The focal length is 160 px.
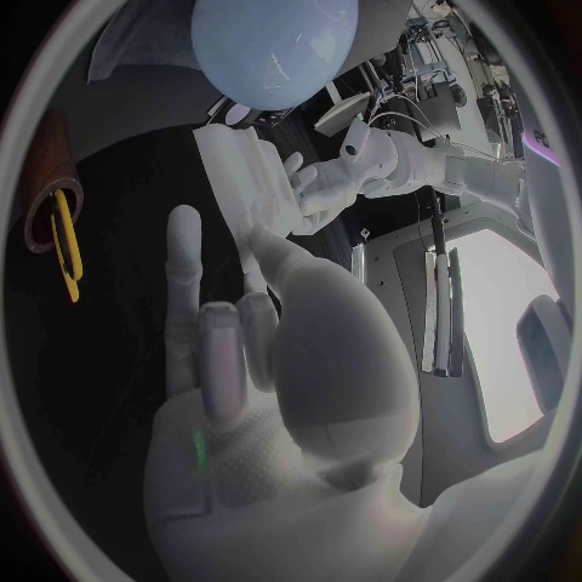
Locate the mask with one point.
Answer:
[238,171]

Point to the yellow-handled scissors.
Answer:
[67,241]

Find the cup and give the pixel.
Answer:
(47, 171)

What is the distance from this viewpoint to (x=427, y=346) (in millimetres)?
388
